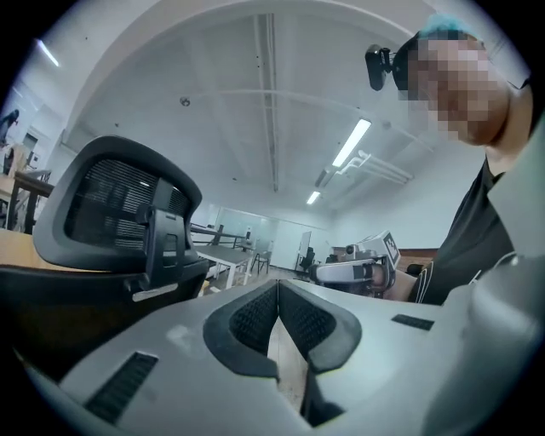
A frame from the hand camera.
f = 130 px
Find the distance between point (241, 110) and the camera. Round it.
212 cm.
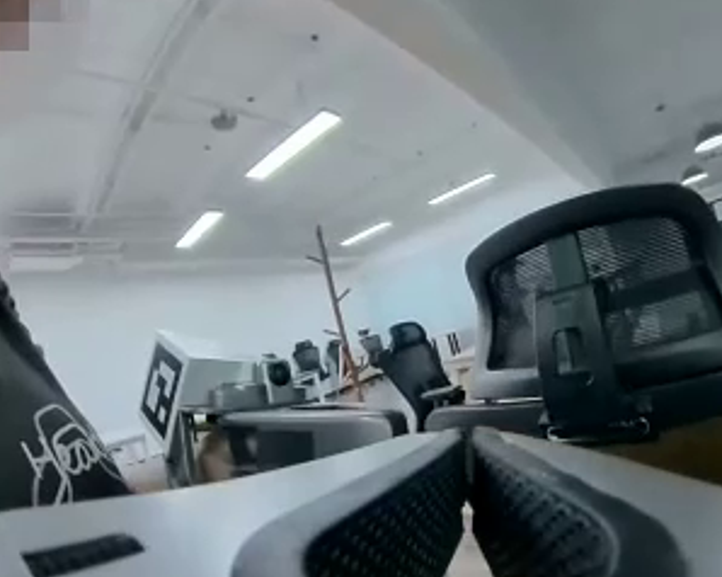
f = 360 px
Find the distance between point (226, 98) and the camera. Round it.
331 cm.
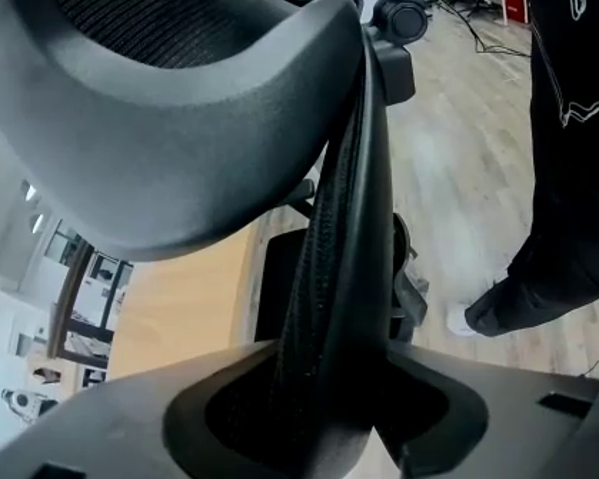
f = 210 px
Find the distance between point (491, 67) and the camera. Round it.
116 cm.
